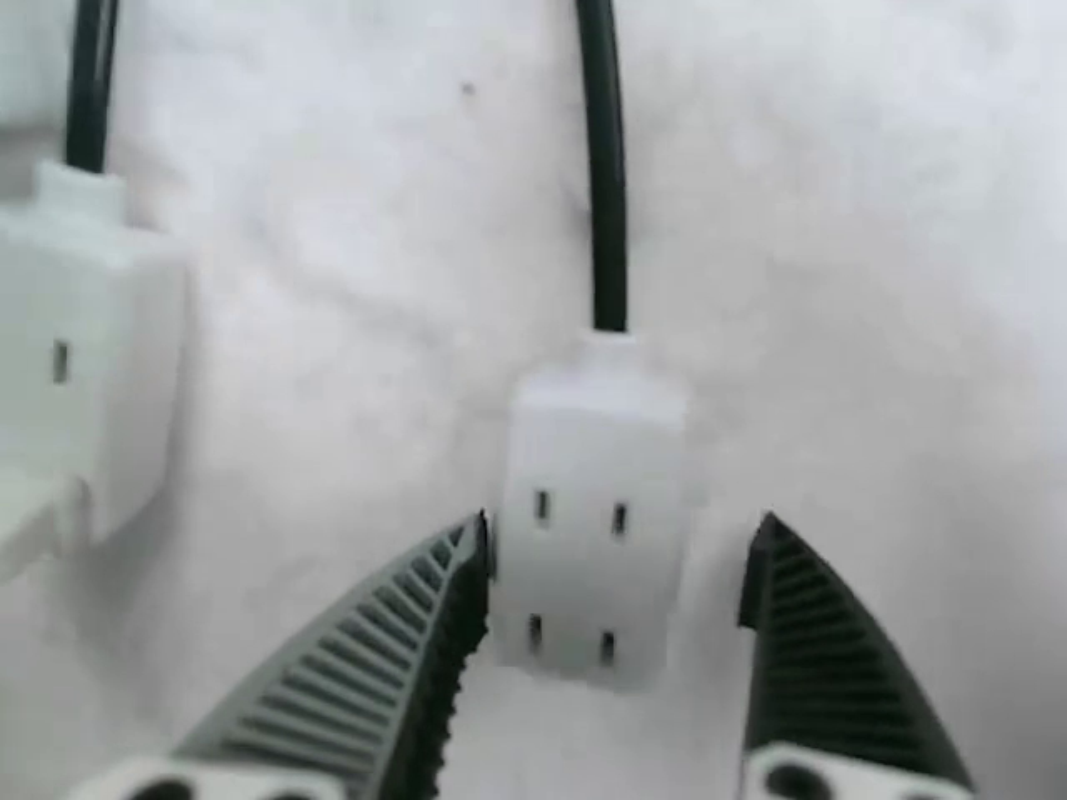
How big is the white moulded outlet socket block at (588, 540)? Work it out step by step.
Actual size ≈ 5.4 cm
Opposite edges: (568, 676), (620, 335)
Apparent size = √((620 − 568)² + (676 − 335)²) = 345 px
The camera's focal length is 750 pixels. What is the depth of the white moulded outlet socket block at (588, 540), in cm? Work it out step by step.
Depth = focal length × actual size ÷ apparent size = 750 × 5.4 ÷ 345 = 11.7 cm
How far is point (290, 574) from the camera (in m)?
0.14
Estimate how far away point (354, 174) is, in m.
0.12
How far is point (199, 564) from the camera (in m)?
0.14
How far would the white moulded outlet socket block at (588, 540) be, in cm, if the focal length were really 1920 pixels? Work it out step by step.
Depth = focal length × actual size ÷ apparent size = 1920 × 5.4 ÷ 345 = 30.1 cm
